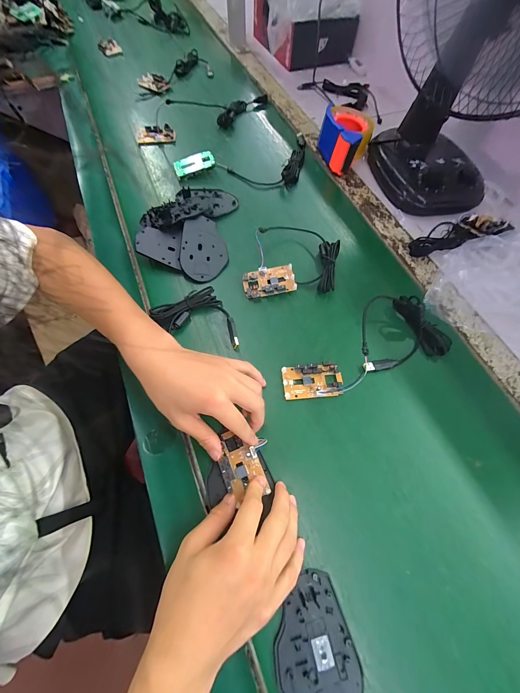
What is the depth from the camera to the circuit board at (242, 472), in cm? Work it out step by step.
Edge pixels: (234, 434), (262, 496)
Real size across the line of sight ≈ 7.9 cm
Apparent size = √((262 − 234)² + (496 − 434)²) = 68 px
Focal length ≈ 280 px
Distance from the camera = focal length × real size ÷ apparent size = 280 × 7.9 ÷ 68 = 32.5 cm
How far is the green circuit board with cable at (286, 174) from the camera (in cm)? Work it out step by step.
Edge pixels: (188, 174), (305, 152)
Real size across the line of sight ≈ 23.8 cm
Apparent size = √((305 − 188)² + (174 − 152)²) = 119 px
Distance from the camera = focal length × real size ÷ apparent size = 280 × 23.8 ÷ 119 = 56.0 cm
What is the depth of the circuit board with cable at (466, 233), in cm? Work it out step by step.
Edge pixels: (408, 252), (511, 224)
Real size across the line of sight ≈ 17.7 cm
Apparent size = √((511 − 408)² + (252 − 224)²) = 107 px
Distance from the camera = focal length × real size ÷ apparent size = 280 × 17.7 ÷ 107 = 46.3 cm
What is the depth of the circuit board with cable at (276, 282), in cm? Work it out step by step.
Edge pixels: (242, 277), (334, 277)
Real size across the line of sight ≈ 14.5 cm
Apparent size = 334 − 242 = 92 px
Distance from the camera = focal length × real size ÷ apparent size = 280 × 14.5 ÷ 92 = 44.1 cm
